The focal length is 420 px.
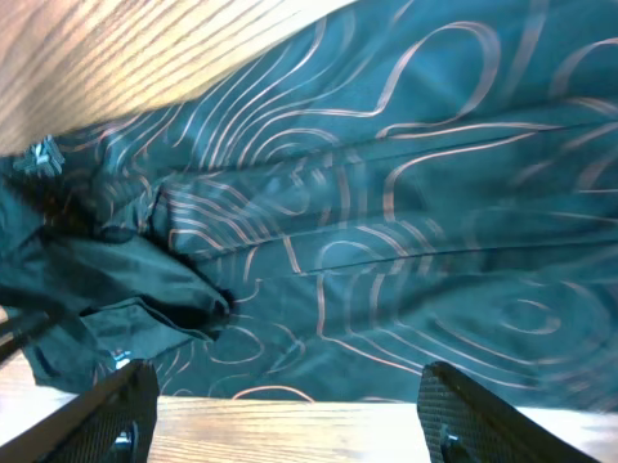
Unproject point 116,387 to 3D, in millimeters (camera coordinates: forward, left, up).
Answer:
(74, 35, -29)

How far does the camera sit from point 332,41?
22.0 cm

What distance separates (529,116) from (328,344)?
190 mm

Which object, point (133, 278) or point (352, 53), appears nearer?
point (352, 53)

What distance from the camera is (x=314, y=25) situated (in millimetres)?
223

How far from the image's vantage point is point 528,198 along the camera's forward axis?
21.0 centimetres

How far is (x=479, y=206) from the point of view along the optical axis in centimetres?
22.1

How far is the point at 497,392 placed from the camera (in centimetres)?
26.1

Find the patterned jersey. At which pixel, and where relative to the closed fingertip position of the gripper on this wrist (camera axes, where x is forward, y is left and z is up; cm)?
(458,193), offset (12.6, -8.3, 5.4)

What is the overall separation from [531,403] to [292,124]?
0.716 ft

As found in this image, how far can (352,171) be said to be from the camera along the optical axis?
239mm

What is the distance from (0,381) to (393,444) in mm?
539

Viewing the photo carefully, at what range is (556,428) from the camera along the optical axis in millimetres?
260

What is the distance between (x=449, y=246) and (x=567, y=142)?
0.076 metres

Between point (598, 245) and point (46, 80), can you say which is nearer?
point (598, 245)

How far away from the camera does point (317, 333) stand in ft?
0.986

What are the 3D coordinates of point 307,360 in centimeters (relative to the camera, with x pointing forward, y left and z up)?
(31.3, 0.2, -9.7)

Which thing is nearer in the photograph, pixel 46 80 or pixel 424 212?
pixel 424 212
